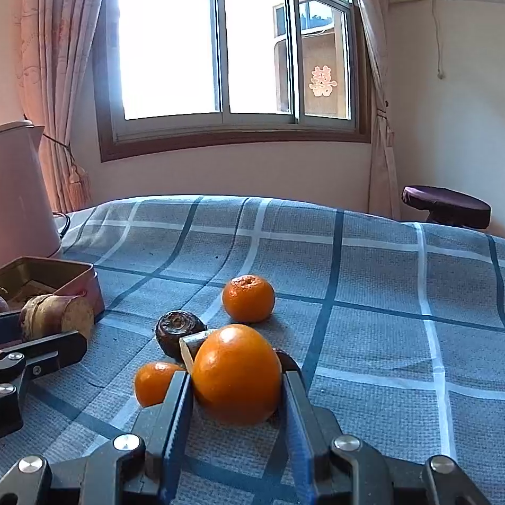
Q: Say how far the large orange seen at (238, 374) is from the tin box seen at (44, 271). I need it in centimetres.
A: about 34.1 centimetres
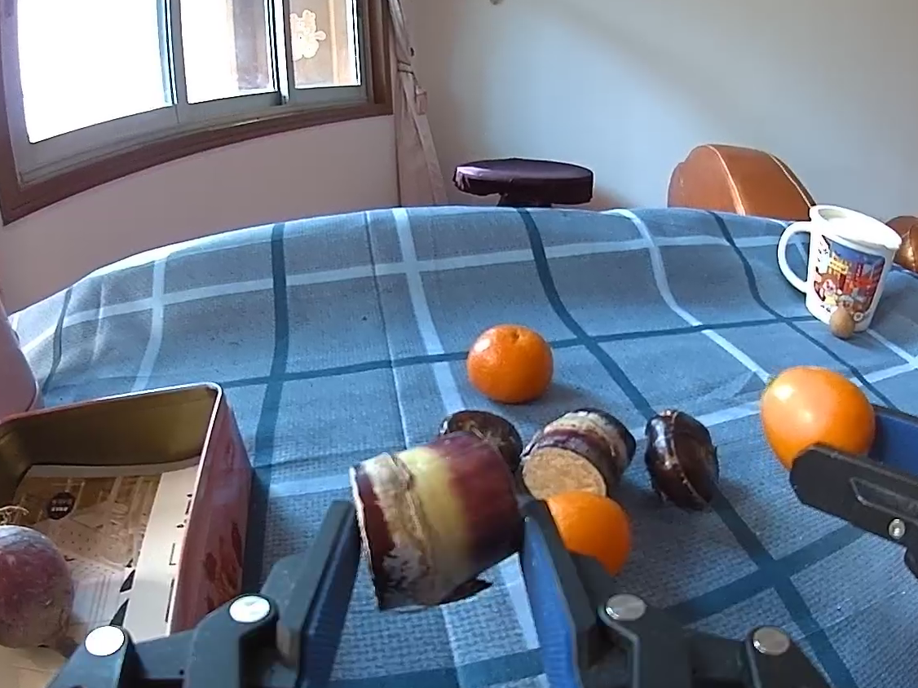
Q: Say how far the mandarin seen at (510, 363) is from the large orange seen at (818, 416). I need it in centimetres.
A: about 17.0 centimetres
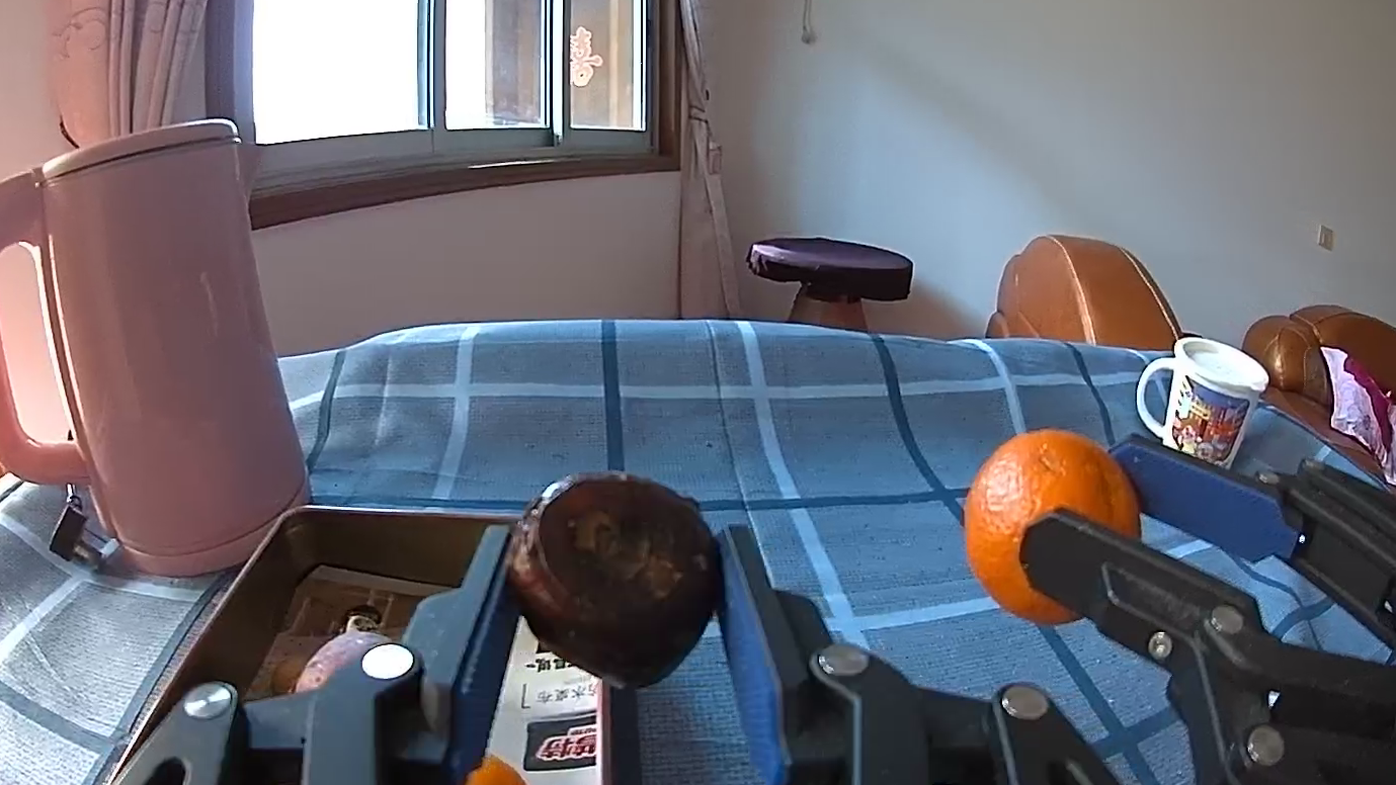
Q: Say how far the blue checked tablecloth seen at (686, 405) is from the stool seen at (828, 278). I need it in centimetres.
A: about 173.5 centimetres
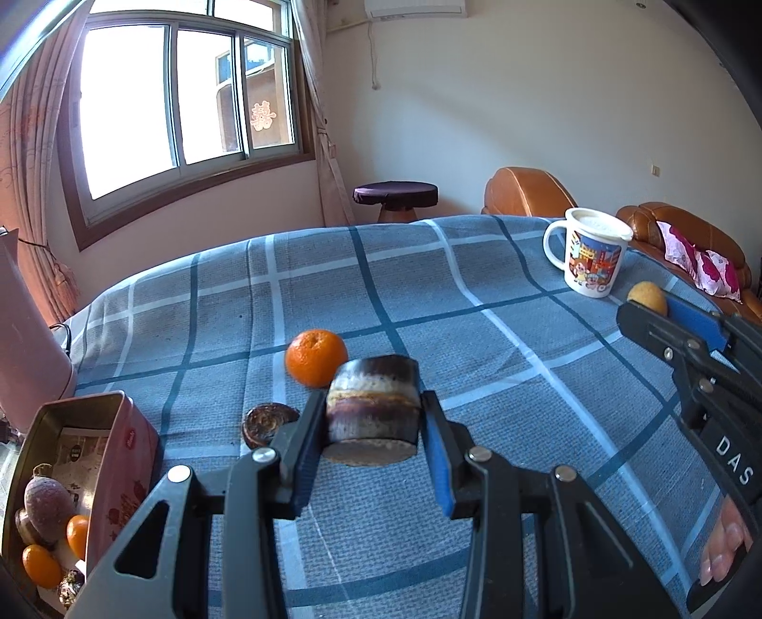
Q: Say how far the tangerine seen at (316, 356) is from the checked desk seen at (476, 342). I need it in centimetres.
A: about 13.9 centimetres
